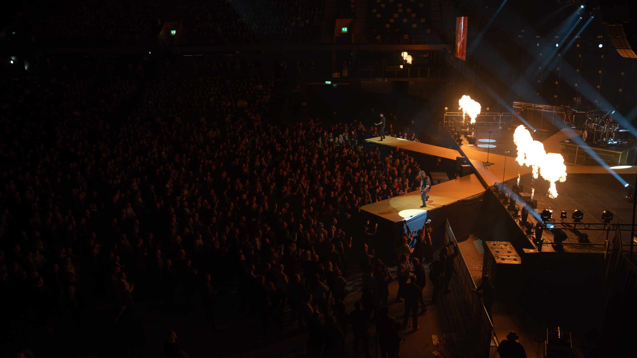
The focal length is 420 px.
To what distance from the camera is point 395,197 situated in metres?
12.7

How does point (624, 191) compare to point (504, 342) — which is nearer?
point (504, 342)

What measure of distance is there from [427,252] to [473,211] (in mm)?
3345

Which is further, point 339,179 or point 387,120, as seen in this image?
point 387,120

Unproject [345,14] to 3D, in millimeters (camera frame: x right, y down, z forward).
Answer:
(1789, -11145, 28203)

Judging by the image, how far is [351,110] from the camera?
25.4 meters

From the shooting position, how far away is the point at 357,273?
1023 cm

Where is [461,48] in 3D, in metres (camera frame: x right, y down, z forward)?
(7.69, -7.00, 22.41)

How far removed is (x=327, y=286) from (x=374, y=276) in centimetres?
93

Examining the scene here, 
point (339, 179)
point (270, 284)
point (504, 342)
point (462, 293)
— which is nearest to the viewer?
point (504, 342)

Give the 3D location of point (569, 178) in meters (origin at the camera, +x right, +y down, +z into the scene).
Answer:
(8.30, -0.01, 13.80)

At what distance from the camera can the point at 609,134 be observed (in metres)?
14.9

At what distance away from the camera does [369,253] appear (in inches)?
403

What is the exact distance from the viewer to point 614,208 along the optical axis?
11.4 metres

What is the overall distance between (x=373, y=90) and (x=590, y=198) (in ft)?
52.6

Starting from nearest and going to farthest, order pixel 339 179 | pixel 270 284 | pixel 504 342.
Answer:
pixel 504 342, pixel 270 284, pixel 339 179

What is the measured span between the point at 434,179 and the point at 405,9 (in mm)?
16794

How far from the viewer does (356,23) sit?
28125 millimetres

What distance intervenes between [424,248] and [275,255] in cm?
423

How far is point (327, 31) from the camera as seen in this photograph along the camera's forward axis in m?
27.6

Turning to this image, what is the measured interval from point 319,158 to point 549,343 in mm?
9097

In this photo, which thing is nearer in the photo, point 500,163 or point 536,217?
point 536,217

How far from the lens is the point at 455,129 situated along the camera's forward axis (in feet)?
69.2
